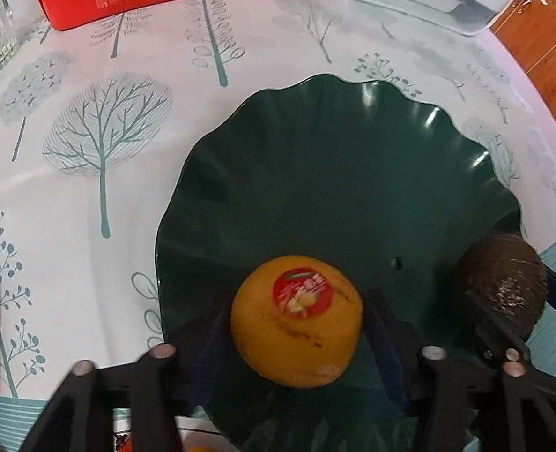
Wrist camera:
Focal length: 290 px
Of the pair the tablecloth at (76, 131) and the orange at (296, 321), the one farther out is the tablecloth.
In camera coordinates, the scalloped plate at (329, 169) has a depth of 16.3 cm.
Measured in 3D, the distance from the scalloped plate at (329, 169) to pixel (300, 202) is 2.9 cm.
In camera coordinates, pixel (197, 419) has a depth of 12.0 cm.
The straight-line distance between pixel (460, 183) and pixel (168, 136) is 20.1 cm.
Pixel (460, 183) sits 17.5 cm from the camera.
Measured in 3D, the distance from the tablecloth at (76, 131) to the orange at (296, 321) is 18.6 cm.
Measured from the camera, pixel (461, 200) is 17.3 cm away.
